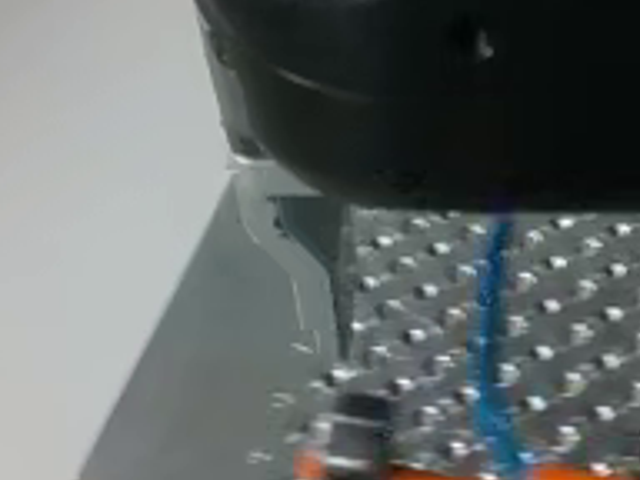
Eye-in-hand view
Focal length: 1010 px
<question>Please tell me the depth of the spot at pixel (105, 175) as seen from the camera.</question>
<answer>approx. 152.7 centimetres</answer>
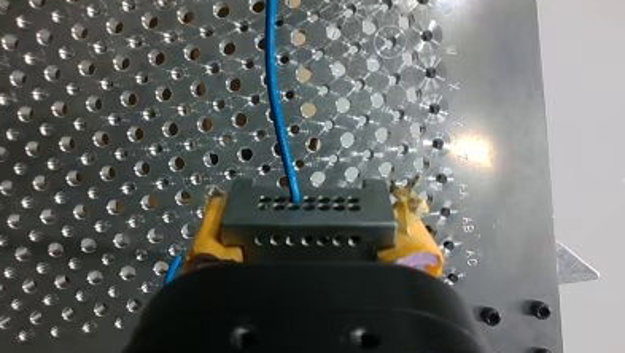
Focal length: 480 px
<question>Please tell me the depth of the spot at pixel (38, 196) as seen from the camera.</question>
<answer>approx. 29.4 centimetres</answer>
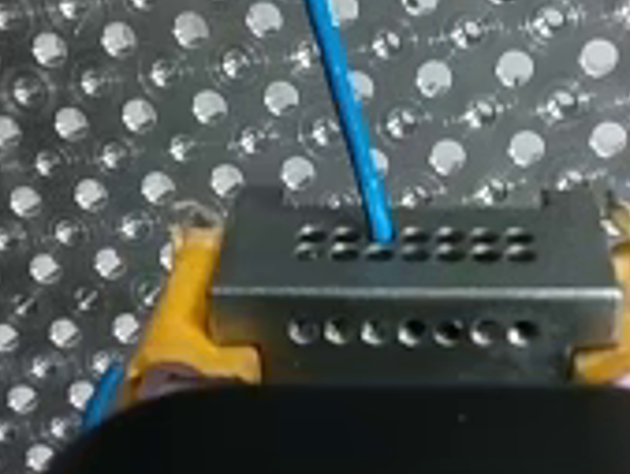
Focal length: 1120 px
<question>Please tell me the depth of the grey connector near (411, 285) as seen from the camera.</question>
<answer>approx. 11.9 centimetres</answer>
